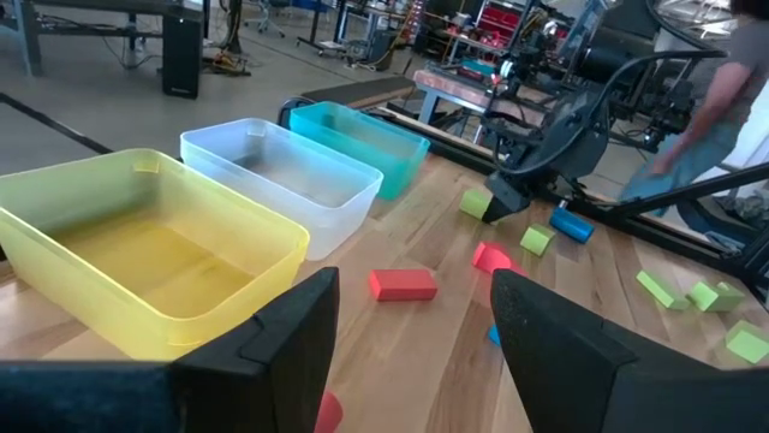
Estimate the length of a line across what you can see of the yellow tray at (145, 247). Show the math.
True span: about 14.3 cm
Edge pixels: (94, 330), (180, 164)
Span in the image = sqrt((180 - 94)^2 + (330 - 164)^2) = 187 px
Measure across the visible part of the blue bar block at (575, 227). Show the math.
True span: about 6.2 cm
Edge pixels: (553, 214), (590, 236)
Span in the image = sqrt((590 - 553)^2 + (236 - 214)^2) = 43 px
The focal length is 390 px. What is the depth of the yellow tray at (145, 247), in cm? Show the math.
Depth = focal length * true span / span in the image = 390 * 14.3 / 187 = 29.8 cm
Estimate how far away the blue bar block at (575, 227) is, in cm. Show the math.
Depth = focal length * true span / span in the image = 390 * 6.2 / 43 = 56.2 cm
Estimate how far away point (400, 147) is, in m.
0.611
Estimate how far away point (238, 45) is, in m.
4.036
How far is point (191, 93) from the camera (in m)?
3.025
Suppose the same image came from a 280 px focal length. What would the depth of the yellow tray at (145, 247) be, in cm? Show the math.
Depth = focal length * true span / span in the image = 280 * 14.3 / 187 = 21.4 cm
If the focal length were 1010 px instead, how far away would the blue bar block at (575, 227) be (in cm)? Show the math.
Depth = focal length * true span / span in the image = 1010 * 6.2 / 43 = 145.6 cm
